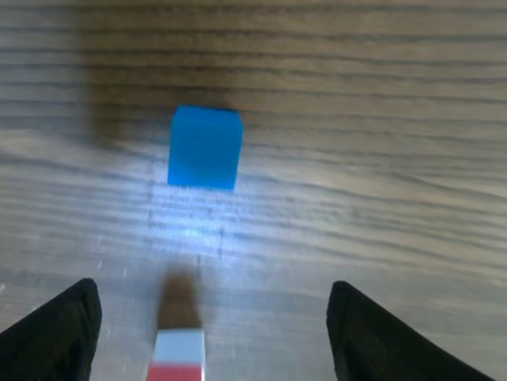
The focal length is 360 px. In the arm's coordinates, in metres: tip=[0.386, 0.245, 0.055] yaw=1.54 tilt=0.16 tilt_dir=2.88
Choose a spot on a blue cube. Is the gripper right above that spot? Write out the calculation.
Blue cube: at (204, 146)
Spot straight below the gripper: (211, 202)
Error right in the image ≈ -0.004 m
Error up in the image ≈ 0.033 m
Image right, in the arm's axes = (cos(yaw), sin(yaw)) = (cos(1.54), sin(1.54)) = (0.031, 1.000)
Image up, in the arm's axes = (-sin(yaw), cos(yaw)) = (-1.000, 0.031)
Move = error right × image right + error up × image up = -0.004 × (0.031, 1.000) + 0.033 × (-1.000, 0.031) = (-0.033, -0.003) m
Target = tip + move = (0.386, 0.245) + (-0.033, -0.003) = (0.353, 0.242) m
Length of the move = √((-0.033)² + (-0.003)²) = 0.033 m
Lined up (within 0.02 m)? 0.033 ≥ 0.02, so no
